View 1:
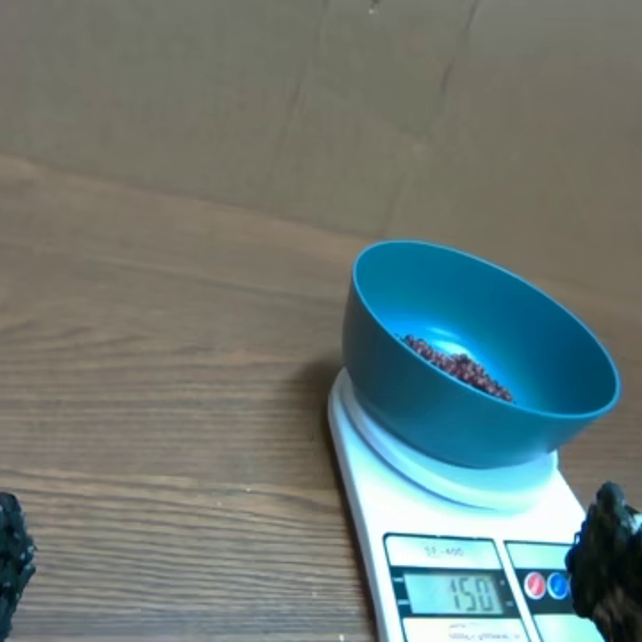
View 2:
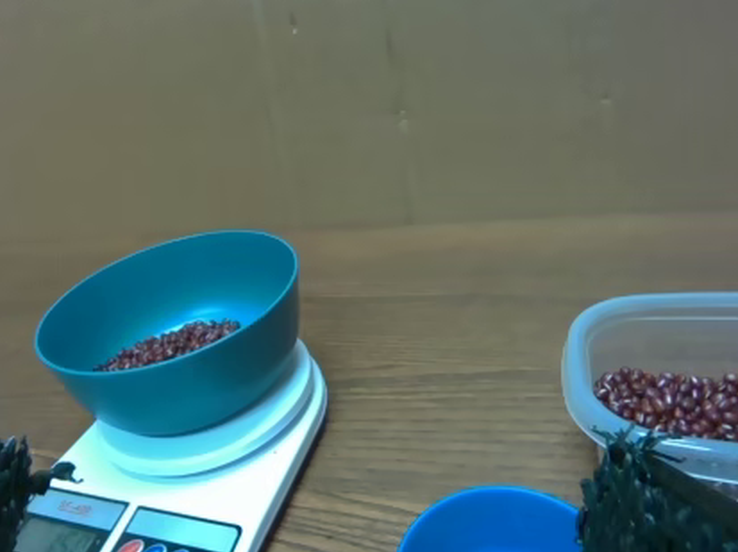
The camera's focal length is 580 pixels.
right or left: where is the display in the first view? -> right
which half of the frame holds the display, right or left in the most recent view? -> left
